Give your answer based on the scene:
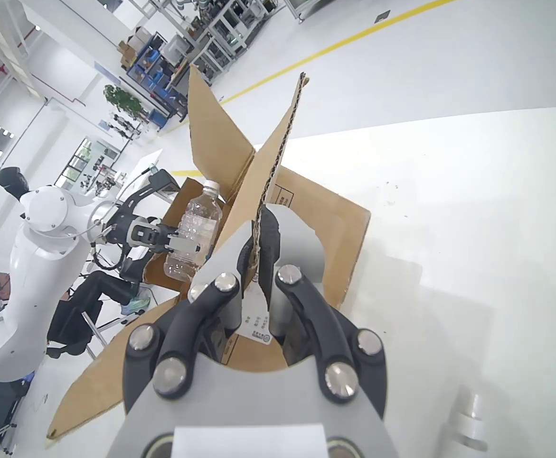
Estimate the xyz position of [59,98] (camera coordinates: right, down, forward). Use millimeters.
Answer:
(-5164, -3095, 4646)

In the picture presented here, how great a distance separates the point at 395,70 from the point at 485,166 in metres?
1.530

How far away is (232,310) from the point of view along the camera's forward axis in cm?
8.4

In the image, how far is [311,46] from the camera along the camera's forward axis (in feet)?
7.922

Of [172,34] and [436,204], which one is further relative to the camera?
[172,34]

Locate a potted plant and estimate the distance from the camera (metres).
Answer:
(121,100), 4.985 metres

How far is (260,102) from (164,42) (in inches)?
158.07

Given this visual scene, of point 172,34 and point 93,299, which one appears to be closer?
point 93,299

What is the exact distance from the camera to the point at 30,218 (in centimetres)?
30.4

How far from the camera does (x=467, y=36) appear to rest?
47.27 inches

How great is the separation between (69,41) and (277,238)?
239.71 inches

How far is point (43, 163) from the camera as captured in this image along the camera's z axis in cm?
471.1

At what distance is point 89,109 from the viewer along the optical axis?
16.531 feet

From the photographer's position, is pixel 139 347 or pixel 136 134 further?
pixel 136 134

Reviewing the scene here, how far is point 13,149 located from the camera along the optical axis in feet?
14.062

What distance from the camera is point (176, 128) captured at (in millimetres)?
4922

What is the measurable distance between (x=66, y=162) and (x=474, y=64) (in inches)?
293.32

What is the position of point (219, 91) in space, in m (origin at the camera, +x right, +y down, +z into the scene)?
(-1.119, -2.600, 4.112)
